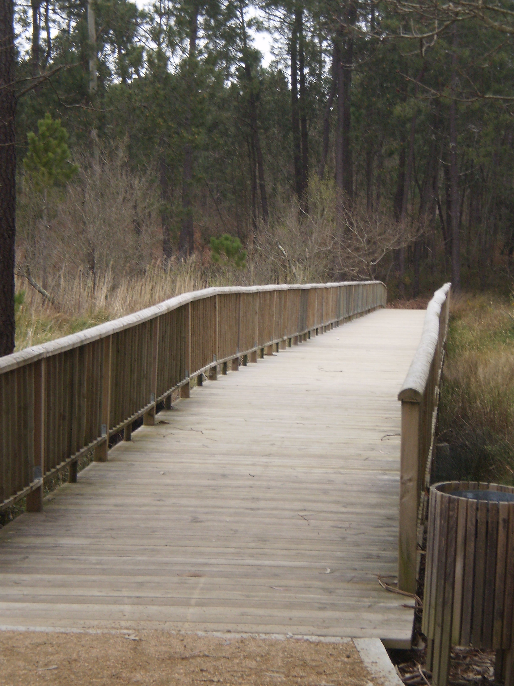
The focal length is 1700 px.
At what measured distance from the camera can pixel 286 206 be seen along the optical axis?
2499 inches

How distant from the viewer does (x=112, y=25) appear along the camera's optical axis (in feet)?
185

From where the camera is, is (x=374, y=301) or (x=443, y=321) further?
(x=374, y=301)

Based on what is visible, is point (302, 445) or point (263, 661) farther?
point (302, 445)

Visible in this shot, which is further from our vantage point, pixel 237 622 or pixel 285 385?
pixel 285 385

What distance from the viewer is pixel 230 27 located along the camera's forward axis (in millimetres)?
74937

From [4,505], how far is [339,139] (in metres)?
63.4

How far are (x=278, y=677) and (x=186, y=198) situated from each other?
57.9 m

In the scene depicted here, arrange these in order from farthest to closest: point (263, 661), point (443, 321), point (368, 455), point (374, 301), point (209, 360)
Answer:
point (374, 301), point (443, 321), point (209, 360), point (368, 455), point (263, 661)

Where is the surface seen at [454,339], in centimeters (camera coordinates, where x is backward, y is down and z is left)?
(-3703, -7, -431)

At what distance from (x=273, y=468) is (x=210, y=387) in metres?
7.36

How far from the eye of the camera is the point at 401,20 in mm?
40125

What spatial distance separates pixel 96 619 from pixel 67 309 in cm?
2259

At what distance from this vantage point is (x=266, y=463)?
498 inches

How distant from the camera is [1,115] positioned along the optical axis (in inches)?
595

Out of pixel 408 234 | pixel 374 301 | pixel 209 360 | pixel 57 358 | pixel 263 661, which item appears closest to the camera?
pixel 263 661

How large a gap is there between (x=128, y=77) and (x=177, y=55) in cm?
240

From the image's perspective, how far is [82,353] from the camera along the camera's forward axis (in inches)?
438

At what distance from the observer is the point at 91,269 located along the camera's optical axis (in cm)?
3897

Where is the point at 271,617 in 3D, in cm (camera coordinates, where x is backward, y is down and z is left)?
(-723, 116, -6)

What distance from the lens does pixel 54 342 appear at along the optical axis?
1005cm

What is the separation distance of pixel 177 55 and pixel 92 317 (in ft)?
104

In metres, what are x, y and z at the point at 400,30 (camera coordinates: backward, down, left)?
(-24.92, -4.58, -2.10)
